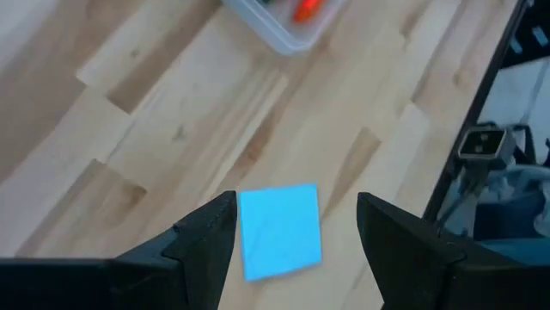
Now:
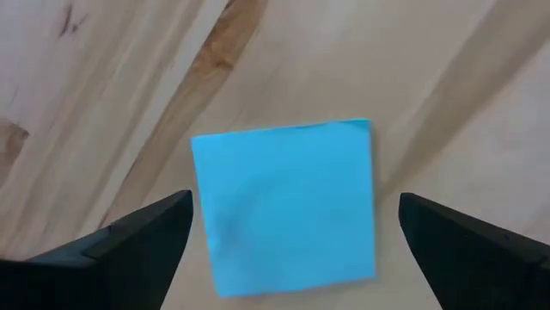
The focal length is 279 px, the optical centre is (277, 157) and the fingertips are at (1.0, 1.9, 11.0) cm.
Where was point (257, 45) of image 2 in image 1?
[268, 150]
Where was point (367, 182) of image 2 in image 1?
[316, 215]
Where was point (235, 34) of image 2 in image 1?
[259, 144]
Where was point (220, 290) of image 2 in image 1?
[247, 275]
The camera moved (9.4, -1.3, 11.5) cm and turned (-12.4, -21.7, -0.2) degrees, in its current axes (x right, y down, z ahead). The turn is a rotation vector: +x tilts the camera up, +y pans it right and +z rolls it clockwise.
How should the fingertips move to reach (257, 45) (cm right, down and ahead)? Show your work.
Same point in image 1: (268, 150)
Lens distortion: small
Without the rotation = (268, 150) rotated by (12.4, 21.7, 0.2) degrees = (380, 85)
Shift in x = 380 - 257 = 123 px
Pixels from centre = 380 - 277 = 103 px
Depth = (focal length · move right - pixels from centre · move ahead) / shift = (279 · 9.4 - 103 · 11.5) / 123 = (2622.6 - 1184.5) / 123 = 1438.1 / 123 = 11.7 cm
Right of the camera = (x - centre x) · depth / focal length = (257 - 277) · 11.7 / 279 = -0.8 cm
Down from the camera = (y - centre y) · depth / focal length = (45 - 157) · 11.7 / 279 = -4.7 cm
From the fingertips = (right, down, depth) - fingertips = (-0.8, -4.7, 11.7) - (1.0, 1.9, 11.0) = (-1.8, -6.6, 0.7) cm
Between the fingers? no
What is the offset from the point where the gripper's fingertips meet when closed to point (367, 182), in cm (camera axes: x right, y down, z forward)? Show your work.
Same point in image 1: (316, 215)
Lens distortion: small
Without the rotation = (316, 215) rotated by (12.4, 21.7, 0.2) degrees = (434, 157)
Shift in x = 434 - 367 = 67 px
Pixels from centre = 434 - 277 = 157 px
Depth = (focal length · move right - pixels from centre · move ahead) / shift = (279 · 9.4 - 157 · 11.5) / 67 = (2622.6 - 1805.5) / 67 = 817.1 / 67 = 12.2 cm
Right of the camera = (x - centre x) · depth / focal length = (367 - 277) · 12.2 / 279 = 3.9 cm
Down from the camera = (y - centre y) · depth / focal length = (182 - 157) · 12.2 / 279 = 1.1 cm
From the fingertips = (right, down, depth) - fingertips = (3.9, 1.1, 12.2) - (1.0, 1.9, 11.0) = (2.9, -0.8, 1.2) cm
Between the fingers? maybe
